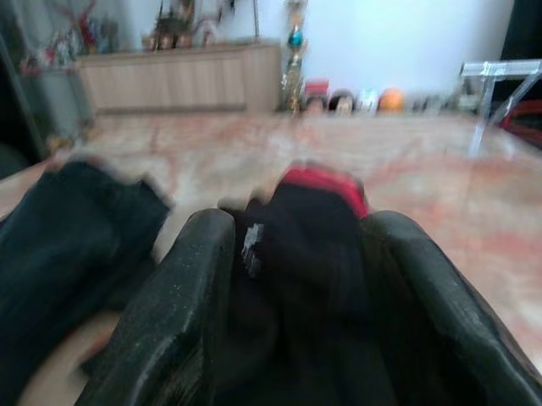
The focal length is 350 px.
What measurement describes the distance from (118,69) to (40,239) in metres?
0.997

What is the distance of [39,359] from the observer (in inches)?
8.33

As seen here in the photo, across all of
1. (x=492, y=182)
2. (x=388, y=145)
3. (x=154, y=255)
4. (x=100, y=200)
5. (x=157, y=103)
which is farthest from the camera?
(x=157, y=103)

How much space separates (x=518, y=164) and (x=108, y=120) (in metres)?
1.137

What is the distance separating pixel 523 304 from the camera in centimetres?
25.0

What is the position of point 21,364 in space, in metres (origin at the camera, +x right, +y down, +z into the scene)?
(-0.149, 0.095, 0.201)

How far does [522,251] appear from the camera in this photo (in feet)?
1.006

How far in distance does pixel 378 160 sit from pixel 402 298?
48.8cm

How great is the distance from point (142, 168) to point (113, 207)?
31.9 cm

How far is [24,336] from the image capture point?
0.198m

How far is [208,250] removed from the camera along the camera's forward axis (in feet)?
0.237

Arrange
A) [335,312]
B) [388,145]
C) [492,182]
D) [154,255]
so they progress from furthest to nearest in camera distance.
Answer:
[388,145] → [492,182] → [154,255] → [335,312]

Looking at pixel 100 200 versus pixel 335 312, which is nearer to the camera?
pixel 335 312

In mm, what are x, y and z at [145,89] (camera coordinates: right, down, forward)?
(-404, -352, 1061)

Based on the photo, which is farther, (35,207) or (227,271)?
(35,207)

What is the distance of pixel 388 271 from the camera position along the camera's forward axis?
0.078 metres

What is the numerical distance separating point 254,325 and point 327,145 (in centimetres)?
47.1

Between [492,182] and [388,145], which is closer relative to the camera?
[492,182]

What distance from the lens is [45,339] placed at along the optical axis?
0.211 meters

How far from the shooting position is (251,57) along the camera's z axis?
40.49 inches

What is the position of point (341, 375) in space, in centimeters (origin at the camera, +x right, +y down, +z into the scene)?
(3.1, 8.1, 16.0)

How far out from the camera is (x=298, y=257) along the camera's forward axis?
187 mm

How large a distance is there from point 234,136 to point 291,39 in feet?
2.926
